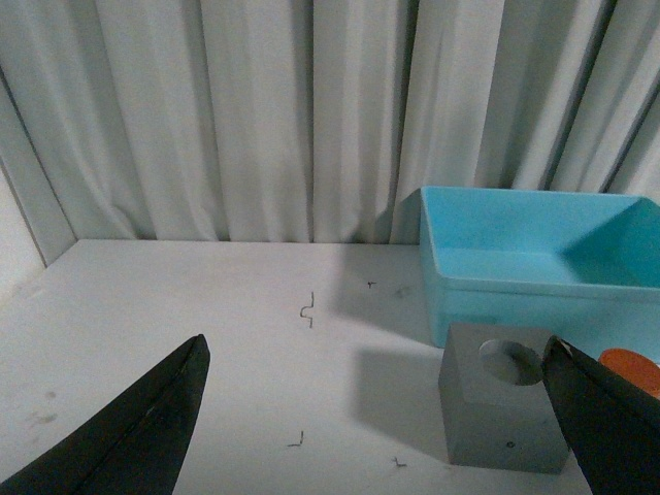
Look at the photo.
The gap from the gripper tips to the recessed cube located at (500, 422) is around 26 centimeters.
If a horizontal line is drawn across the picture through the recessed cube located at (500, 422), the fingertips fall above it.
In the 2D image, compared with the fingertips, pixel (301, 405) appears lower.
